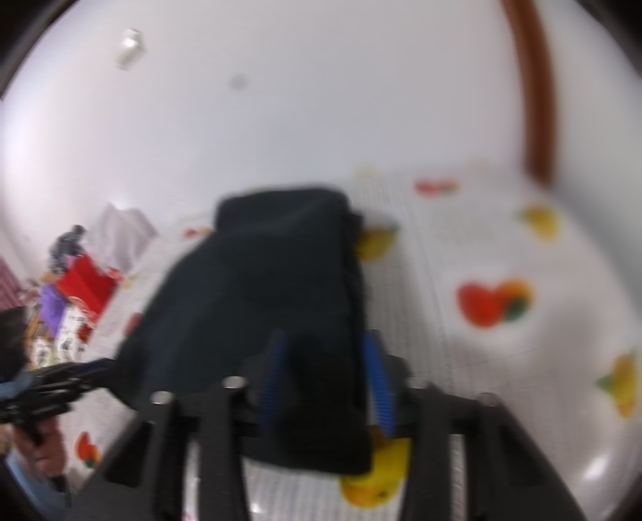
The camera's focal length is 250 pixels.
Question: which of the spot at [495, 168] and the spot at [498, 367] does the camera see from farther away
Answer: spot at [495, 168]

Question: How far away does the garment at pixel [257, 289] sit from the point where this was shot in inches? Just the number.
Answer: 6.5

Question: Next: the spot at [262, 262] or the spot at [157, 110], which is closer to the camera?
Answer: spot at [262, 262]

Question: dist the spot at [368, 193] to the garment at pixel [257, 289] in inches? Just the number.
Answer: 11.4

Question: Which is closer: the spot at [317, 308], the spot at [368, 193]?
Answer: spot at [317, 308]

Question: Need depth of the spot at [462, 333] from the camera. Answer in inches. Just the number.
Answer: 7.0

